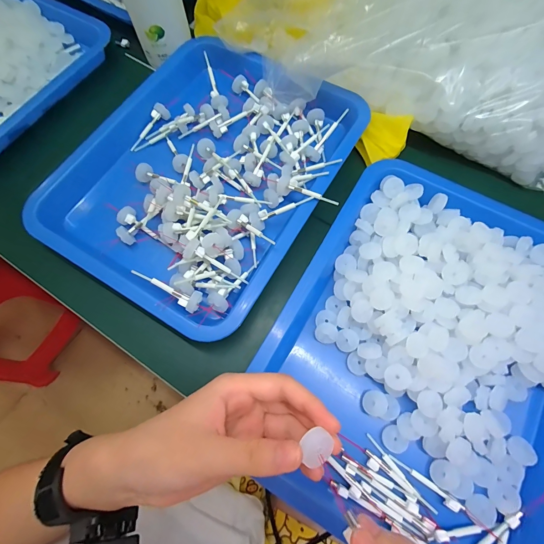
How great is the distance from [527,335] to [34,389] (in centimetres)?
129.9

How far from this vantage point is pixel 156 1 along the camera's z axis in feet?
1.153

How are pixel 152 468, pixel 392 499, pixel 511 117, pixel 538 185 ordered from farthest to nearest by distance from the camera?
pixel 538 185 → pixel 511 117 → pixel 392 499 → pixel 152 468

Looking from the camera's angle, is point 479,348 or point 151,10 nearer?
point 479,348

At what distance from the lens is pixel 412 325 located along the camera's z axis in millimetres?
281

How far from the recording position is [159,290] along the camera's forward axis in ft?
0.939

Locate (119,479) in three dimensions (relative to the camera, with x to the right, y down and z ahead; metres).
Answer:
(-0.090, 0.123, 0.181)

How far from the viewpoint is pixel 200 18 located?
1.364ft

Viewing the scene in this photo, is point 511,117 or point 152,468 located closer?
point 152,468

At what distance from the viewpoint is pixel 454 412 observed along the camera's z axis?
24.8cm

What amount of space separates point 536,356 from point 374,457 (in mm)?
160

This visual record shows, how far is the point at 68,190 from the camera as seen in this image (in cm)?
33.9

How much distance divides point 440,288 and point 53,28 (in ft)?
2.004

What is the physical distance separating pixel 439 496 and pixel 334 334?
152 millimetres

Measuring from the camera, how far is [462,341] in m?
0.266

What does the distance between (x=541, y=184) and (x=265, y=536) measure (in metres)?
0.529

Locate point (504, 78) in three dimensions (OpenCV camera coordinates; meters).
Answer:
(0.223, -0.186, 0.293)

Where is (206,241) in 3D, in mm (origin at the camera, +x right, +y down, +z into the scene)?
(-63, -29, 295)

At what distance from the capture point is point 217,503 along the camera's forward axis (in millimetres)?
385

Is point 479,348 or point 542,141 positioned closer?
point 479,348

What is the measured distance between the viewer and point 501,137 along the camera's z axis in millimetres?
317

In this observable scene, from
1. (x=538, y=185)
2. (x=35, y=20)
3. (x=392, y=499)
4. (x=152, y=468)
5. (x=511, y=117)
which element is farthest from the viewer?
(x=35, y=20)

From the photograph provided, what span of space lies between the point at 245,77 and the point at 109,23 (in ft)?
0.683
